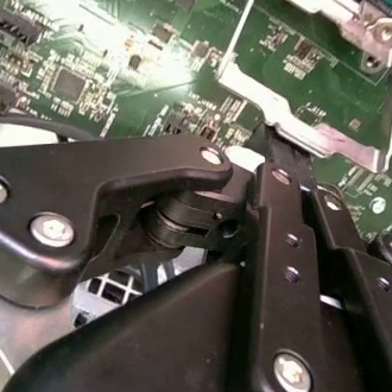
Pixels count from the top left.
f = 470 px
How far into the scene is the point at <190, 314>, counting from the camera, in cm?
7.5
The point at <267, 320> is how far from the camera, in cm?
7.0
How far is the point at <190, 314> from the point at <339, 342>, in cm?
2.9
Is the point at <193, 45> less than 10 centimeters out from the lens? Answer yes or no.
No
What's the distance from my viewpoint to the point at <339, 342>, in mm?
83
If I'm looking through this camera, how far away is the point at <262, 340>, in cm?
6.6
